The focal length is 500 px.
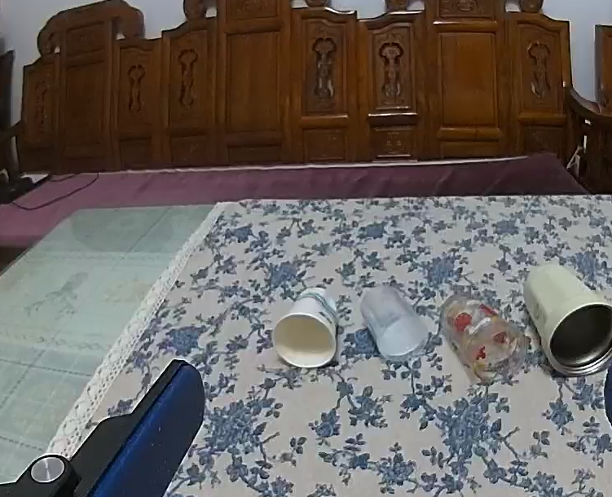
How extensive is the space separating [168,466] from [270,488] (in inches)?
13.78

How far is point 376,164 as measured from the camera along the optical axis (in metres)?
1.556

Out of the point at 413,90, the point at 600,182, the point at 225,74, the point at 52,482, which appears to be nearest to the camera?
the point at 52,482

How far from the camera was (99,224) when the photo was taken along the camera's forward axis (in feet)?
3.358

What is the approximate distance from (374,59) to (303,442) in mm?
1358

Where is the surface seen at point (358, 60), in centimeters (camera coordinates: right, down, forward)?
(15.6, -61.1, 154.8)

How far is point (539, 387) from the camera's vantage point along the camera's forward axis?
18.63 inches

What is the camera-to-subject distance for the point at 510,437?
422 mm

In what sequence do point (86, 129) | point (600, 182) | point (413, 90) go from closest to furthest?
point (600, 182)
point (413, 90)
point (86, 129)

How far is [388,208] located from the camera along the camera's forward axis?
36.99 inches

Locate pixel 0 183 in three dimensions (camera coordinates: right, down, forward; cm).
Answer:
(-122.1, -22.7, 169.8)

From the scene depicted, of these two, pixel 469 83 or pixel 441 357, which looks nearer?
pixel 441 357

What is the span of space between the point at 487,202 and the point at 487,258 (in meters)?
0.234

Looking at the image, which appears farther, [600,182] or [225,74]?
[225,74]

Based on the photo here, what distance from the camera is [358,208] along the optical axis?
0.952 metres

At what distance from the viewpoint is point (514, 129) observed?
1485mm

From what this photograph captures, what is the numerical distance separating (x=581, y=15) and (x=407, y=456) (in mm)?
1590

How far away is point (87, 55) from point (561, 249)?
5.903ft

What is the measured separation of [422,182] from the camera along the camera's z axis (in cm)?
137.1

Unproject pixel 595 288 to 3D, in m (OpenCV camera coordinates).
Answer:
(0.401, 0.061, 0.617)

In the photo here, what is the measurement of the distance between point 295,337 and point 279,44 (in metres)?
1.297

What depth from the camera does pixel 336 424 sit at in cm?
47.7

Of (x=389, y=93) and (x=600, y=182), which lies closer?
(x=600, y=182)
